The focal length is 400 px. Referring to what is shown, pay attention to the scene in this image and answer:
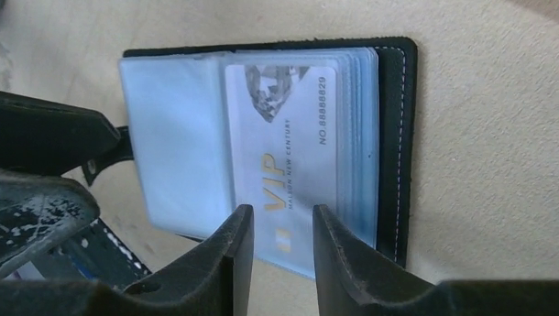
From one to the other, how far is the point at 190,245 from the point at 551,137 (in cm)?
19.2

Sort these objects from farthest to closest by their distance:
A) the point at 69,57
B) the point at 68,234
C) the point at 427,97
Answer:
the point at 69,57 > the point at 427,97 > the point at 68,234

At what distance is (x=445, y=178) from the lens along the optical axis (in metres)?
0.138

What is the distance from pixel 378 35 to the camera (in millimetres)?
139

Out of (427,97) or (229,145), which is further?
(229,145)

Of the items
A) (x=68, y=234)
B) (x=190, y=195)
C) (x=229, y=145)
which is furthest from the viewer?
(x=190, y=195)

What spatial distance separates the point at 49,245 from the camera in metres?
0.110

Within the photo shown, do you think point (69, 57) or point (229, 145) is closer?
point (229, 145)

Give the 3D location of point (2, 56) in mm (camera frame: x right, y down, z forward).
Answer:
(-219, -80, 319)

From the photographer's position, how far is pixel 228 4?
0.571ft

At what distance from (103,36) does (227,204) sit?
0.419ft

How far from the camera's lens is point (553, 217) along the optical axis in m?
0.121

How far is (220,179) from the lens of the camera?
190 mm

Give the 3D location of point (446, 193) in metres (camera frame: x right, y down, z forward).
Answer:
(0.059, 0.013, 0.139)

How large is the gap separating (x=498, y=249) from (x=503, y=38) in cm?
7.0

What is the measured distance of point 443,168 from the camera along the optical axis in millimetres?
138

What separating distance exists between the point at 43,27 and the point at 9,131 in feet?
0.559

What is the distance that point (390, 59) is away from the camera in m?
0.135

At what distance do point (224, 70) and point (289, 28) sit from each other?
0.107ft

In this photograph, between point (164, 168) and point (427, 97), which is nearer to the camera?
point (427, 97)

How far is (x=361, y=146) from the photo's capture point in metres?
0.144

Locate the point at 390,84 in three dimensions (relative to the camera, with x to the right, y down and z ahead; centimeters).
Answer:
(3.8, -2.5, 13.6)

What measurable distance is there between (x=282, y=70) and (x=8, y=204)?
9.8cm
